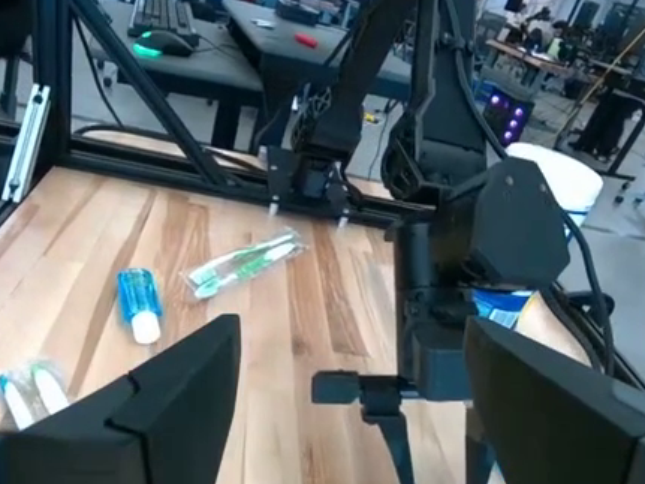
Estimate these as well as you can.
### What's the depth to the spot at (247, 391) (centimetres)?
Depth: 42.5 centimeters.

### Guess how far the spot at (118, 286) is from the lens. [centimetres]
That's 47.2 centimeters.

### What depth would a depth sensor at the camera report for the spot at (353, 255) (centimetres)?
Estimated at 67.7 centimeters.

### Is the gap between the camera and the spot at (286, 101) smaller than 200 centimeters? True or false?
True.

